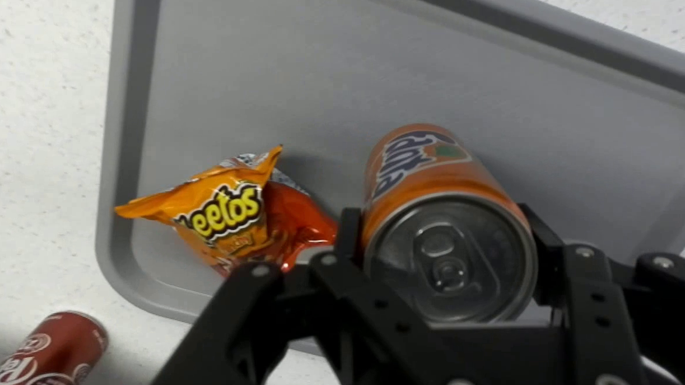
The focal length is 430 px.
farther one between pixel (600, 319) and pixel (304, 51) ... Pixel (304, 51).
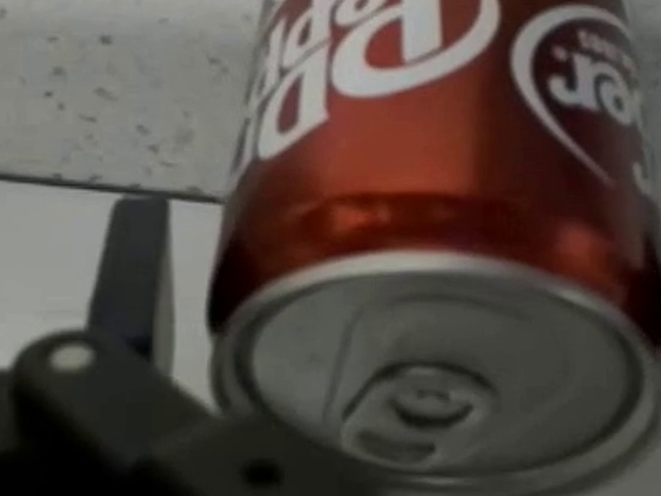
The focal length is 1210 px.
farther one between pixel (2, 156) and pixel (511, 470) ... Pixel (2, 156).
